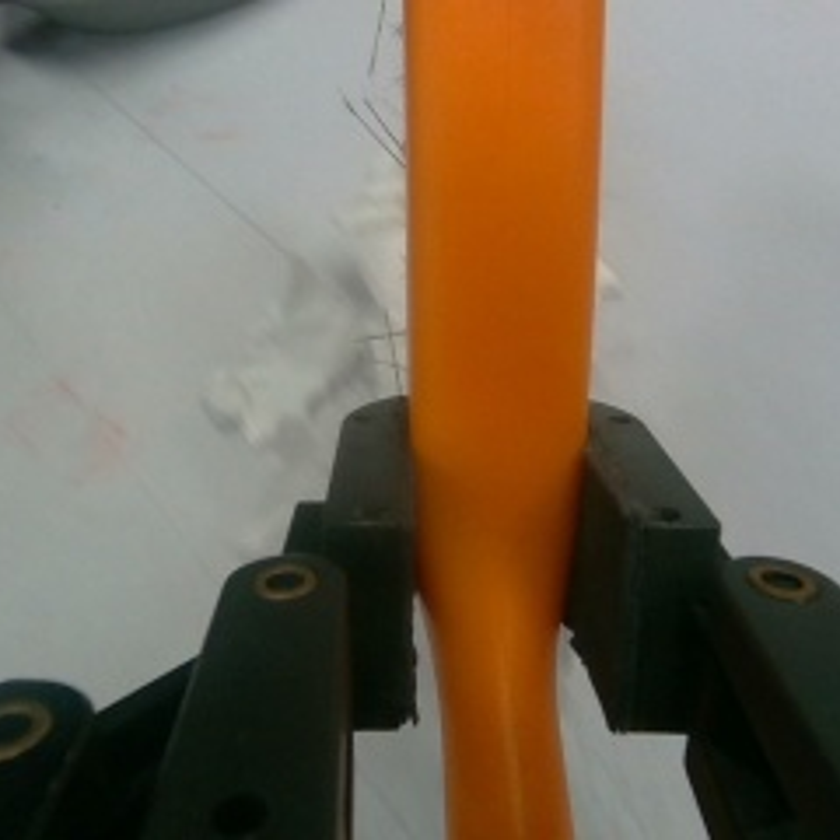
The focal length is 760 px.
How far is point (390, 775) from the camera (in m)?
0.193
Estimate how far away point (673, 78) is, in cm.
28.7
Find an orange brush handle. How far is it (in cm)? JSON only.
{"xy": [505, 57], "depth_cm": 8.0}
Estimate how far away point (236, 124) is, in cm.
32.2
